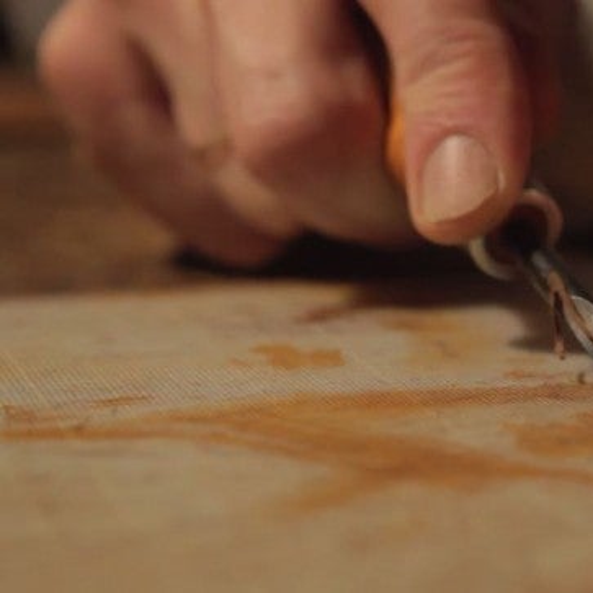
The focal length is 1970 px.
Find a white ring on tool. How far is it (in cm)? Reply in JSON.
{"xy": [520, 213], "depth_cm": 29.0}
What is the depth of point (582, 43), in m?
0.357
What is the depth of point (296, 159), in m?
0.305
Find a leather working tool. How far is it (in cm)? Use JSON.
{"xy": [543, 271], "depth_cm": 28.5}
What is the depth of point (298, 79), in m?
0.301
